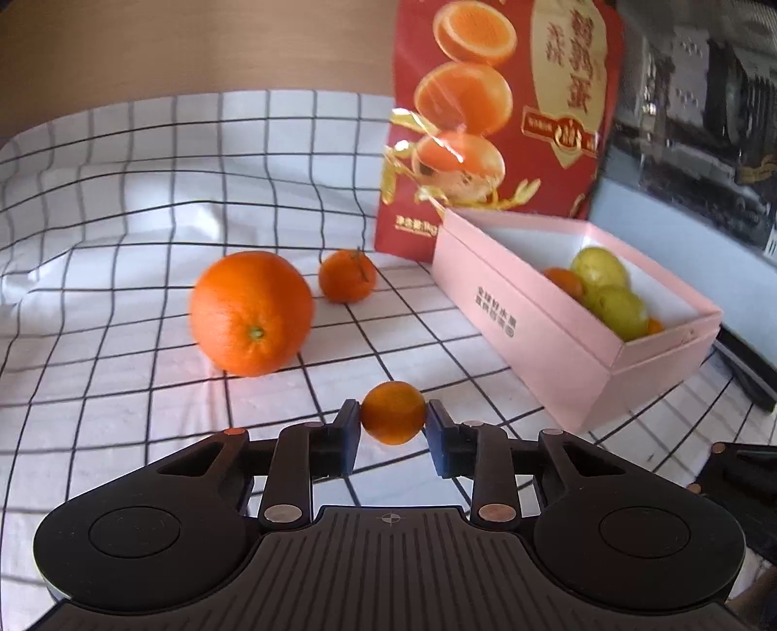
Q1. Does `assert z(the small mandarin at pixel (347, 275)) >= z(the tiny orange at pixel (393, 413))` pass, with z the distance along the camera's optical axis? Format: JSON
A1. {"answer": "yes"}

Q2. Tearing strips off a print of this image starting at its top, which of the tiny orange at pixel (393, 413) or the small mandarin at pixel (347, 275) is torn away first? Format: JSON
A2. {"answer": "the small mandarin"}

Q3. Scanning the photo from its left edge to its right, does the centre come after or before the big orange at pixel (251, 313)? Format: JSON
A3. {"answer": "after"}

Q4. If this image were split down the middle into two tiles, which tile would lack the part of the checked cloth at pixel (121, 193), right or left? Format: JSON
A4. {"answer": "right"}

